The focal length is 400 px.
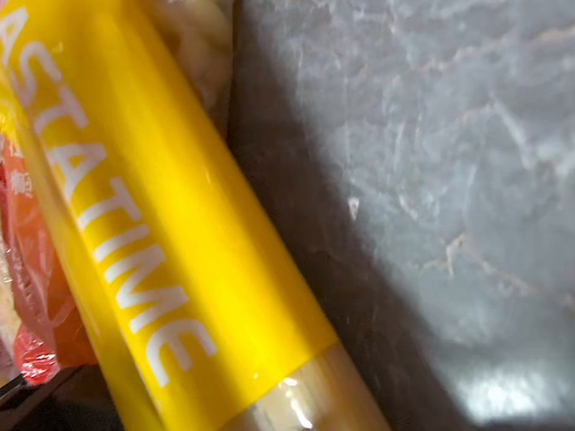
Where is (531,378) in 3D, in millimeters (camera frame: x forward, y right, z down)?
(75, 51, 32)

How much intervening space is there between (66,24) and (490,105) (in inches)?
4.92

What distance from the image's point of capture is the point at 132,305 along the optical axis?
12.0 cm

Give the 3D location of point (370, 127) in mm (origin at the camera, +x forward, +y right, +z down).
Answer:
(109, 23, -22)

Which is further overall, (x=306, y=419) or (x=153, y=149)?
(x=153, y=149)

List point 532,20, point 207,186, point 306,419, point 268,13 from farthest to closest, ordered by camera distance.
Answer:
point 268,13 > point 207,186 > point 306,419 > point 532,20

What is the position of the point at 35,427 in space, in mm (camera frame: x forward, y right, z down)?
(152, -84, 68)

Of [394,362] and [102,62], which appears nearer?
[394,362]

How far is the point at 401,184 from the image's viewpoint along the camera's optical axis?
0.332 ft

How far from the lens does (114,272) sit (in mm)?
124

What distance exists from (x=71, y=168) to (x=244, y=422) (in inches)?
3.37

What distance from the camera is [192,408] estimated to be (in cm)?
10.8

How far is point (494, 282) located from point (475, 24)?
0.172 ft

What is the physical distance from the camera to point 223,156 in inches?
4.88

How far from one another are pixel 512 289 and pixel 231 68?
0.122 m

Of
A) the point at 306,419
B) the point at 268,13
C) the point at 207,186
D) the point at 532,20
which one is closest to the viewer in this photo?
the point at 532,20

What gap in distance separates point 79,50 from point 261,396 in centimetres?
10.9

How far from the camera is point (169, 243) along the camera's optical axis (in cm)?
12.0

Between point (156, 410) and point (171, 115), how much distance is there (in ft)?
0.261

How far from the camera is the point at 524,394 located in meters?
0.077

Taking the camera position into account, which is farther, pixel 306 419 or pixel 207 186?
pixel 207 186

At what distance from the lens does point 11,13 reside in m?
0.149

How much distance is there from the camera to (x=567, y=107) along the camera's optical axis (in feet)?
0.228
